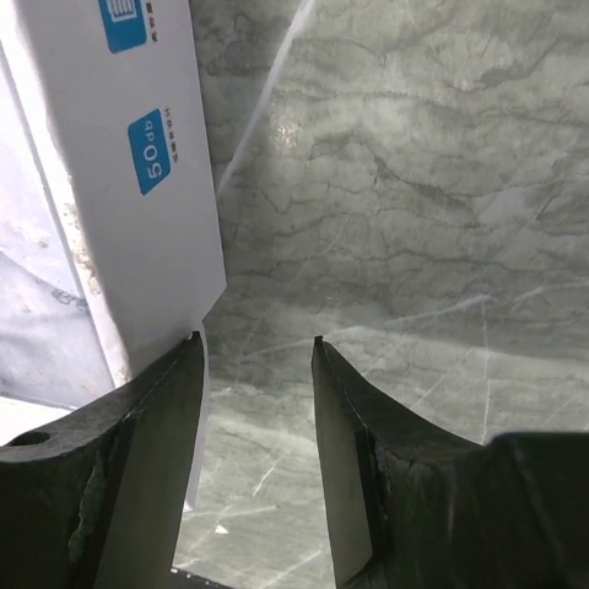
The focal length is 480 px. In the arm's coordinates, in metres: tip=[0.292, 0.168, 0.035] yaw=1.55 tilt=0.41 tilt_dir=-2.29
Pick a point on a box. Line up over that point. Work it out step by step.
Box: at (46, 258)
Going straight down, the gripper lands at: (278, 308)
Error right in the image ≈ -0.032 m
Error up in the image ≈ 0.048 m
Image right, in the arm's axes = (cos(yaw), sin(yaw)) = (cos(1.55), sin(1.55)) = (0.021, 1.000)
Image up, in the arm's axes = (-sin(yaw), cos(yaw)) = (-1.000, 0.021)
Move = error right * image right + error up * image up = -0.032 * (0.021, 1.000) + 0.048 * (-1.000, 0.021) = (-0.049, -0.031) m
New position = tip + move = (0.292, 0.168) + (-0.049, -0.031) = (0.243, 0.137) m
Distance to move = sqrt((-0.049)^2 + (-0.031)^2) = 0.058 m
Lined up already (within 0.02 m)? 0.058 >= 0.02, so no
